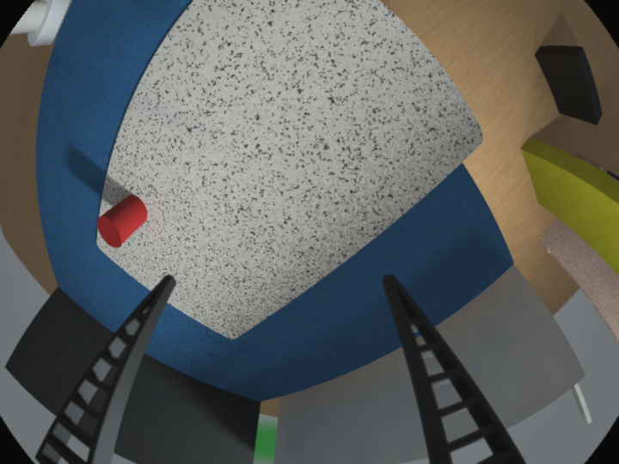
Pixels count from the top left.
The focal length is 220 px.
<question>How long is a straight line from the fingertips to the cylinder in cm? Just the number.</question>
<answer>17.2</answer>
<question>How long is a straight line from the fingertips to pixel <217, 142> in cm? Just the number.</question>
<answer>12.7</answer>
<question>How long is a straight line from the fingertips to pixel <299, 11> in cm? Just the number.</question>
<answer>18.4</answer>
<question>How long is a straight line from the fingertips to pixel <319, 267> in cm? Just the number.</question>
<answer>13.0</answer>
